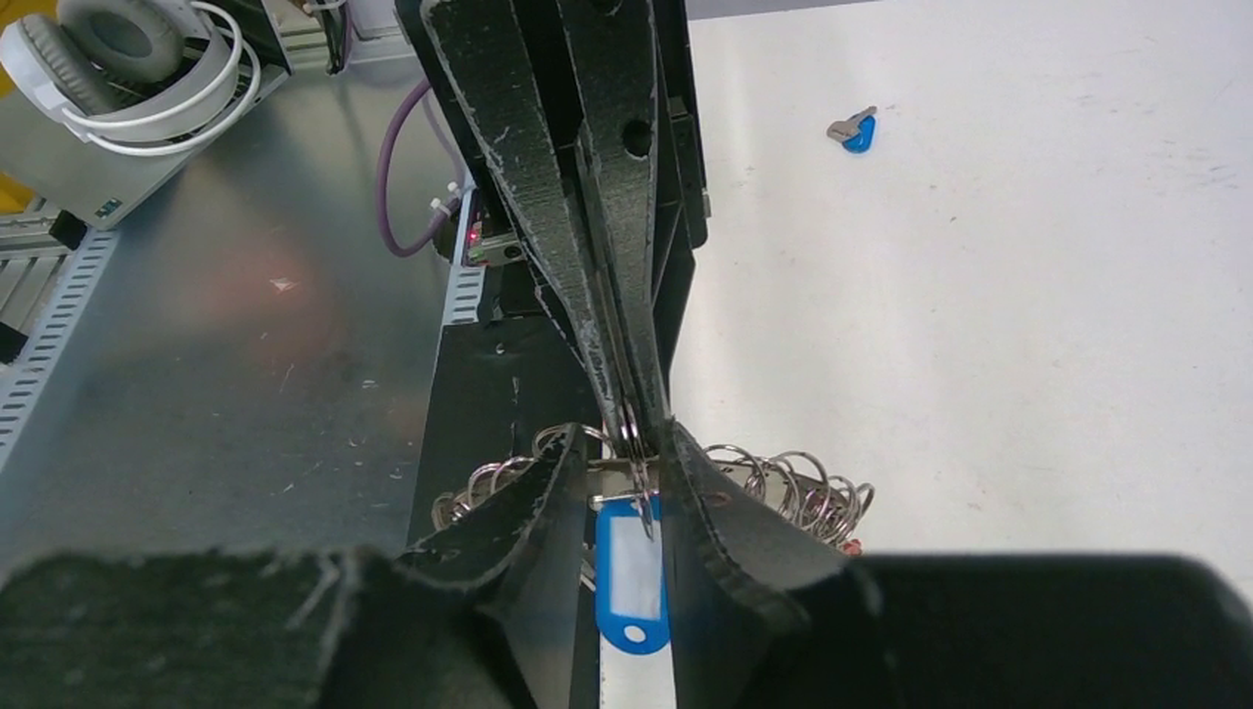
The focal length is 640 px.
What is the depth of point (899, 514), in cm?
38.2
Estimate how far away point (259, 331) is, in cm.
51.5
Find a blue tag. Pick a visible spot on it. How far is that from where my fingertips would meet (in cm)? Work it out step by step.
Where the fingertips would meet: at (622, 436), depth ≈ 14.9 cm
Blue tag: at (627, 582), depth ≈ 16.2 cm
Ahead = object depth − fingertip depth = 16.2 − 14.9 = 1.3 cm
Right of the fingertips ≈ 0.1 cm
Down from the fingertips ≈ 3.9 cm
Straight-line distance = √(ahead² + right² + down²) = √(1.3² + 0.1² + 3.9²) = 4.1 cm
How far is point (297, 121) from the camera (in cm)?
64.3
